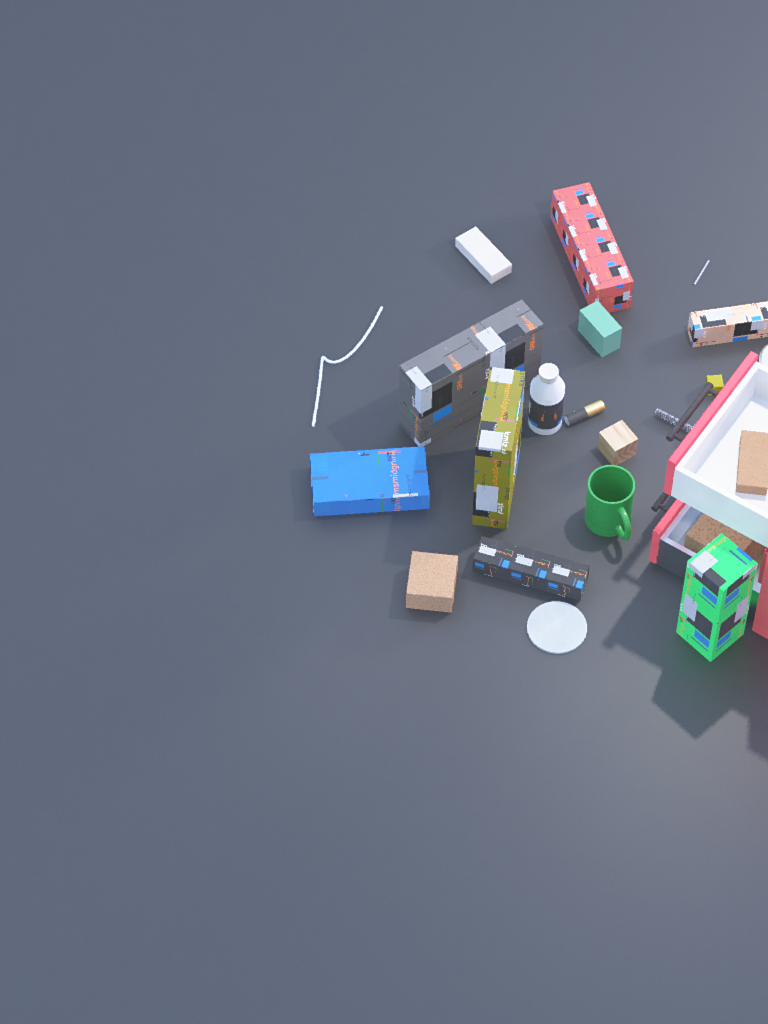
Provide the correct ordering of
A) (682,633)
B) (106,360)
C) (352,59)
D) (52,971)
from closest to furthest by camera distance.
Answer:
(52,971) → (682,633) → (106,360) → (352,59)

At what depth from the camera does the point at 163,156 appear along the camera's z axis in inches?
186.57

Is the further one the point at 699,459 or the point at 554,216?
the point at 554,216

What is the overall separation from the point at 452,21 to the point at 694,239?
0.632 meters

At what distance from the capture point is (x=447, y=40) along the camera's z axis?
192.43 inches

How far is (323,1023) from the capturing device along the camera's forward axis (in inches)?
151.78

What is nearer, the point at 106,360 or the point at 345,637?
the point at 345,637

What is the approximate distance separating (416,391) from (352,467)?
15.7cm

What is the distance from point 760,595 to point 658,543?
0.184 m

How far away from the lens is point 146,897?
3.963 m

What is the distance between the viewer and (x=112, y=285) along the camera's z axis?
4583 mm

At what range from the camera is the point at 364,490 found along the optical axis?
4307 mm

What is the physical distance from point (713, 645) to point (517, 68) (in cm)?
122.5

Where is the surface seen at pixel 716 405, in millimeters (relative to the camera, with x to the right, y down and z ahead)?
(486, -156, 4094)

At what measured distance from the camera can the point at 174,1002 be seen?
12.707 feet

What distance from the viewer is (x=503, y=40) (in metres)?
4.887

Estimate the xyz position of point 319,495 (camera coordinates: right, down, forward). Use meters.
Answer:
(-0.099, -0.025, 4.302)
